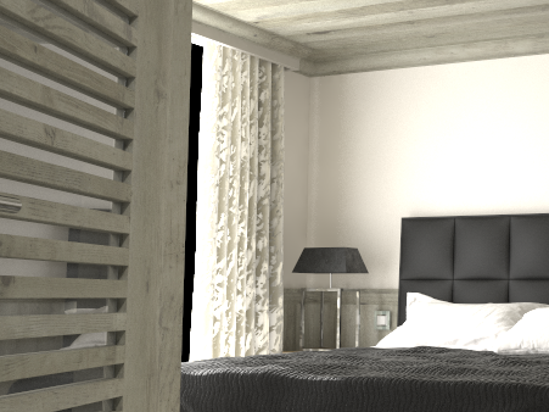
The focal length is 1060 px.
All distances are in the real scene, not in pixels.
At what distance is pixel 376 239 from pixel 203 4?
83.3 inches

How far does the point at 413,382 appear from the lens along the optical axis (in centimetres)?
401

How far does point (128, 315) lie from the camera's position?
7.44ft

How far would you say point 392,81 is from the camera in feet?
24.5

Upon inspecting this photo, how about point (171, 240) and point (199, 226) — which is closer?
point (171, 240)

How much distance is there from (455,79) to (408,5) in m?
1.16

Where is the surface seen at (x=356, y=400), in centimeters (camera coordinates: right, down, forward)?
(32, 75, 412)

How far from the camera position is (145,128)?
235 centimetres

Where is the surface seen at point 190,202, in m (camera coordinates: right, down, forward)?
(-0.52, -0.02, 6.89)

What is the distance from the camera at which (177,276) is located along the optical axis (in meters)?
2.52

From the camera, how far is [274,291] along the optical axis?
283 inches

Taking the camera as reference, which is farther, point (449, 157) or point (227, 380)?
point (449, 157)

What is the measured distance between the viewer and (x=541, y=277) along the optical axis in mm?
6598

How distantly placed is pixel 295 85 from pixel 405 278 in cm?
164

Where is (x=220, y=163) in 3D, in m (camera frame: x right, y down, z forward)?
(-0.33, -0.27, 6.83)

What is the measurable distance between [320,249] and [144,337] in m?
4.89

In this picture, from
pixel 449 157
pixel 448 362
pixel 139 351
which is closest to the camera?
pixel 139 351

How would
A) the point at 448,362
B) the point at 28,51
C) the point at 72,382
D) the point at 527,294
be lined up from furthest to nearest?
1. the point at 527,294
2. the point at 448,362
3. the point at 72,382
4. the point at 28,51

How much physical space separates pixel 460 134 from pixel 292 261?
4.95 feet

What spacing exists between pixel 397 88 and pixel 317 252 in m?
1.30

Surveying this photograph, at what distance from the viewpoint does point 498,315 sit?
6.27m

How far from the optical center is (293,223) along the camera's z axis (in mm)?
7654

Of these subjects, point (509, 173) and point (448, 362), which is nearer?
point (448, 362)
